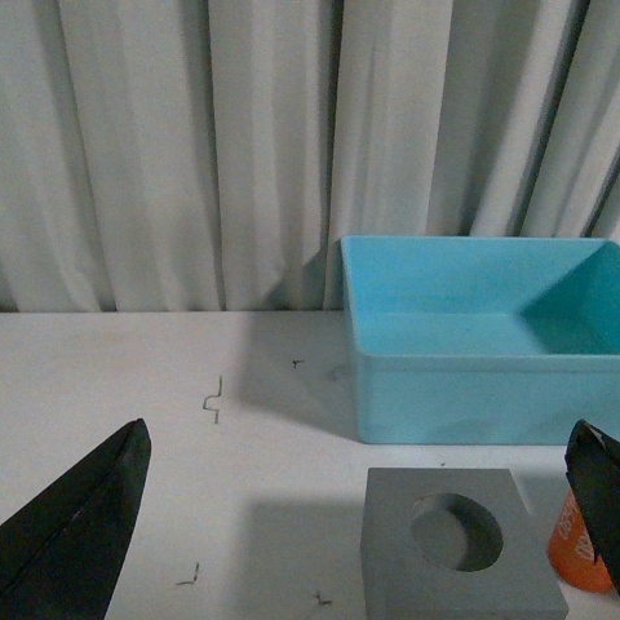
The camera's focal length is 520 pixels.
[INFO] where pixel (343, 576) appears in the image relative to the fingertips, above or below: Below.
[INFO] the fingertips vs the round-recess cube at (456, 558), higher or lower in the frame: Higher.
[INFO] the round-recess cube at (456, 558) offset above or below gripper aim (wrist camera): Down 7.5 inches.
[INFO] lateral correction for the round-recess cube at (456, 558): Right 3.1 inches.
